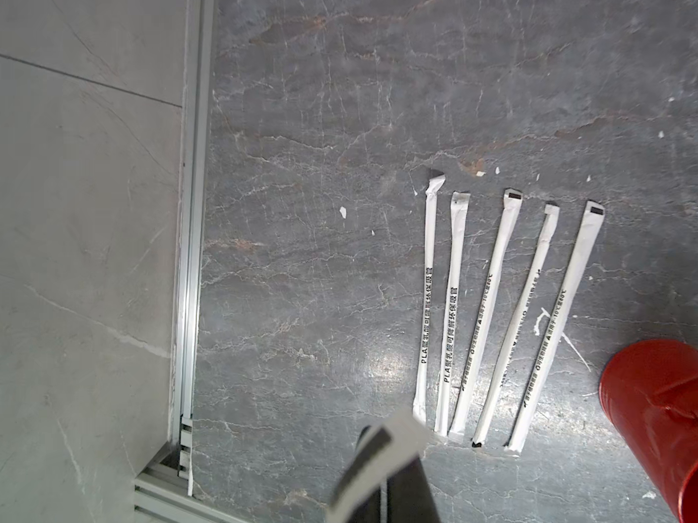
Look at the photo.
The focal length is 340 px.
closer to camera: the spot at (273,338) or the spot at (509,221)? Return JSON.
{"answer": "spot at (509,221)"}
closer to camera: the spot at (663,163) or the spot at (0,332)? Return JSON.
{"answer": "spot at (663,163)"}
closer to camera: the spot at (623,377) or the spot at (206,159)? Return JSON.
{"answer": "spot at (623,377)"}
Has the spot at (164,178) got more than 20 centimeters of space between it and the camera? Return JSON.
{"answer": true}
